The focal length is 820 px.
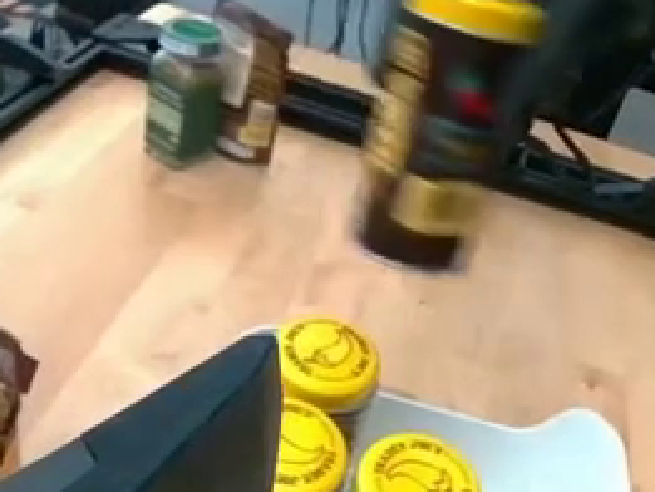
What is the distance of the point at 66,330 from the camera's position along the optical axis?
0.49 metres

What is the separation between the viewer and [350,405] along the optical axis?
0.34 metres

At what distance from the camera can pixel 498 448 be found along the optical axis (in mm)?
418

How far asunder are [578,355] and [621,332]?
5.2cm

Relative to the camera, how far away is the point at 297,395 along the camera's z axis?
1.097 ft

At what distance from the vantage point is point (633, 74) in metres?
0.95

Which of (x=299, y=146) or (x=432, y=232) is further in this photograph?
(x=299, y=146)

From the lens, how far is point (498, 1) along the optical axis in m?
0.28

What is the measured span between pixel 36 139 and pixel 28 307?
0.19 meters

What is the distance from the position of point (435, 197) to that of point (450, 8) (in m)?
0.07

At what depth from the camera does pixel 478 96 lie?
291mm

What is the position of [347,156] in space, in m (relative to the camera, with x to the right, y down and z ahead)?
(0.019, -0.078, 0.716)

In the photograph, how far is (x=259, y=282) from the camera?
561 mm

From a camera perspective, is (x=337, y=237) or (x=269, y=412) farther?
(x=337, y=237)

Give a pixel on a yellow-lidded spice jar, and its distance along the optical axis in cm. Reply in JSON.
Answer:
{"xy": [440, 114], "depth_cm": 29.6}

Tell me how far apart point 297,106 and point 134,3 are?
2.20 metres

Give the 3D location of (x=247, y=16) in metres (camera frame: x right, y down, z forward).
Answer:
(-0.059, -0.172, 0.617)

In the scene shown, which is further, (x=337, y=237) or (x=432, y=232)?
(x=337, y=237)
